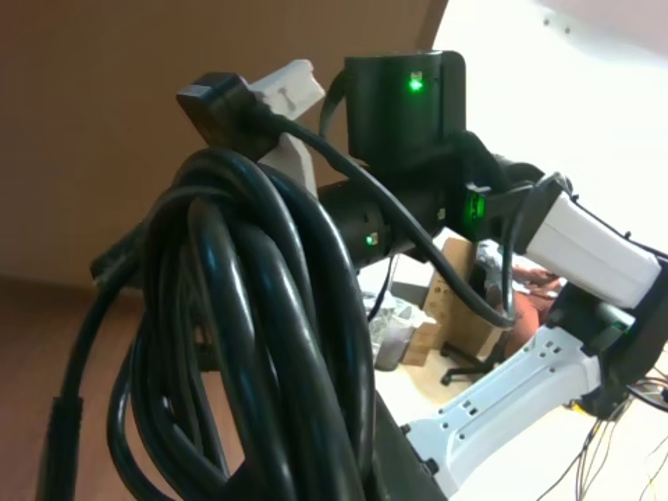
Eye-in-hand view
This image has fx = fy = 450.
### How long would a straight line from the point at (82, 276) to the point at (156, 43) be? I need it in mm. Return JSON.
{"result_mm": 447}

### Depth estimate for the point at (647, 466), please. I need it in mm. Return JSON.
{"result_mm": 2124}

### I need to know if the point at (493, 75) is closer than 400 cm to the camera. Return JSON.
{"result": true}

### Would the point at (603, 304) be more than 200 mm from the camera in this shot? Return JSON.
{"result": true}

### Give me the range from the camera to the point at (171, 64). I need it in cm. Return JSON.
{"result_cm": 76.7}

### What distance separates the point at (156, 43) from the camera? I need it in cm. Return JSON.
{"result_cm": 75.3}

